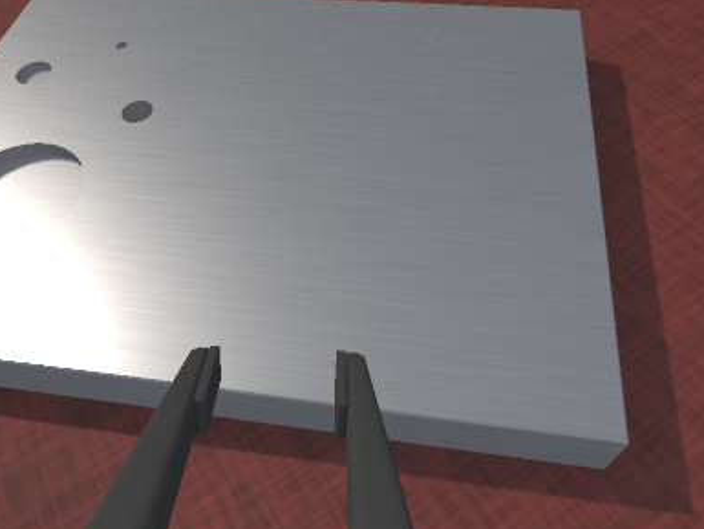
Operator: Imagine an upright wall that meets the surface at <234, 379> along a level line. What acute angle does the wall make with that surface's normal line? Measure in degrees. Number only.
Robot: 1
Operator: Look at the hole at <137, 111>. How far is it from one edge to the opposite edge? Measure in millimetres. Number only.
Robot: 11
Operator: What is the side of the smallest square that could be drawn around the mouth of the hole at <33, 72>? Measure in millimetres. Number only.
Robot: 13
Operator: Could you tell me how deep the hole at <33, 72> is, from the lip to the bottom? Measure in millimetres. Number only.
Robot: 3
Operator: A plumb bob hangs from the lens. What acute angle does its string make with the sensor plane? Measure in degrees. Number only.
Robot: 57
